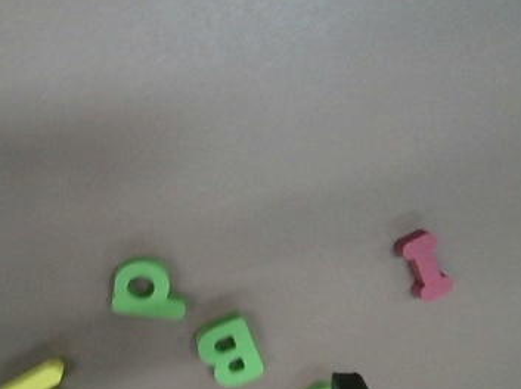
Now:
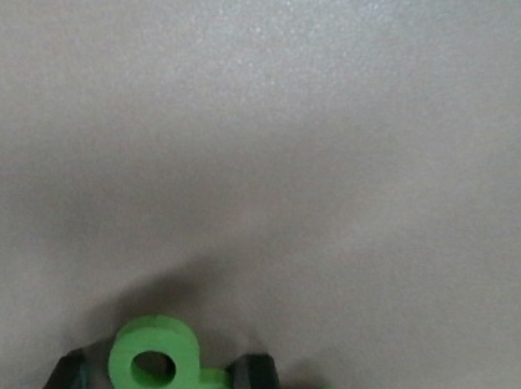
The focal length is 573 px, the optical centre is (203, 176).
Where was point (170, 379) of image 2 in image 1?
[149, 294]
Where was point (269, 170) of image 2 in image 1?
[228, 181]
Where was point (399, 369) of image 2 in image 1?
[278, 308]
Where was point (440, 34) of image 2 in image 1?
[337, 123]
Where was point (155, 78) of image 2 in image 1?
[173, 116]
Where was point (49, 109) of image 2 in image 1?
[106, 121]
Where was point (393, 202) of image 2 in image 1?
[293, 212]
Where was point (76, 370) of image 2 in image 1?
on the gripper
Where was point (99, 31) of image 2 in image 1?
[146, 82]
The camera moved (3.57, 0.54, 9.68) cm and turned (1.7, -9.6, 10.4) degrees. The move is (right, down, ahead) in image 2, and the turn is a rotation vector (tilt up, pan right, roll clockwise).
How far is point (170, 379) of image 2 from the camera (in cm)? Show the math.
Same point in image 1: (149, 294)
Lens distortion: small
Corrected for the turn = (149, 294) rotated by (-1.7, 9.6, -10.4) degrees = (269, 311)
Parallax in x = 269 − 170 = 99 px
Pixels from centre = 269 − 203 = 66 px
Depth = (focal length × move right − pixels from centre × move ahead) / parallax = (573 × 3.57 − 66 × 9.68) / 99 = (2045.61 − 638.88) / 99 = 1406.73 / 99 = 14.2 cm
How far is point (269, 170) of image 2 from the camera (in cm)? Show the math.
Same point in image 1: (228, 181)
Lens distortion: small
Corrected for the turn = (228, 181) rotated by (-1.7, 9.6, -10.4) degrees = (327, 185)
Parallax in x = 327 − 269 = 58 px
Pixels from centre = 327 − 203 = 124 px
Depth = (focal length × move right − pixels from centre × move ahead) / parallax = (573 × 3.57 − 124 × 9.68) / 58 = (2045.61 − 1200.32) / 58 = 845.29 / 58 = 14.6 cm
